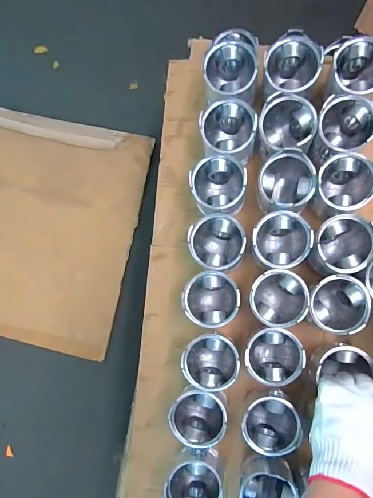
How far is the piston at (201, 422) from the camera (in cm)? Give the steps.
Edge pixels: (197, 389), (197, 449)
Actual size ~ 8.5 cm
Apparent size = 449 - 389 = 60 px
Focal length ~ 340 px
Distance = focal length * actual size / apparent size = 340 * 8.5 / 60 = 48.2 cm
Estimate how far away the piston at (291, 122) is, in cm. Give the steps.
Edge pixels: (287, 94), (287, 149)
Actual size ~ 7.6 cm
Apparent size = 149 - 94 = 55 px
Distance = focal length * actual size / apparent size = 340 * 7.6 / 55 = 47.0 cm
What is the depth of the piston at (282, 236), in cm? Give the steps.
Edge pixels: (251, 240), (313, 240)
Actual size ~ 8.4 cm
Apparent size = 313 - 251 = 62 px
Distance = focal length * actual size / apparent size = 340 * 8.4 / 62 = 46.1 cm
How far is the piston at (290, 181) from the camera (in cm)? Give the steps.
Edge pixels: (287, 150), (287, 210)
Actual size ~ 8.4 cm
Apparent size = 210 - 150 = 60 px
Distance = focal length * actual size / apparent size = 340 * 8.4 / 60 = 47.6 cm
